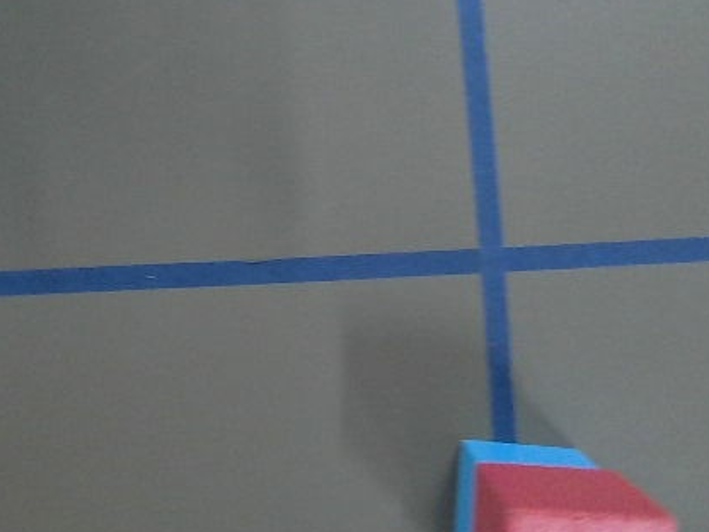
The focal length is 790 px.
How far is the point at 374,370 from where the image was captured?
0.320 meters

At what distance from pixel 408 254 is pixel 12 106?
16.7 cm

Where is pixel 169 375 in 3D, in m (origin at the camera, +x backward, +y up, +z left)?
(-0.320, -0.044, 0.074)

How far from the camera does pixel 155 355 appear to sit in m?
0.319

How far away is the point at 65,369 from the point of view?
32.0 cm

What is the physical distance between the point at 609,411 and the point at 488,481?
0.302ft

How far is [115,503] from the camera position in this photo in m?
0.322

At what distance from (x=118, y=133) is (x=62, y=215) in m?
0.039

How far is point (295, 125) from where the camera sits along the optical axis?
31.5 cm

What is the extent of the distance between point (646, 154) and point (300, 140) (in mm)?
139

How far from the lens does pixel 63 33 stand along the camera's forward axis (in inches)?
12.34

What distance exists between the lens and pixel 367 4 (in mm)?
313

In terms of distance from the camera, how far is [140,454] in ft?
1.054

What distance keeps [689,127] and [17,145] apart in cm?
26.8

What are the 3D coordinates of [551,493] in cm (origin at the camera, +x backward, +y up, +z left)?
(-23.9, -6.9, -6.0)

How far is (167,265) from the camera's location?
318mm

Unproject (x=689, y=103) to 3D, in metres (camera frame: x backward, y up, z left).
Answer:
(-0.315, 0.066, -0.135)

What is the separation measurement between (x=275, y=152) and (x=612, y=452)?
183mm
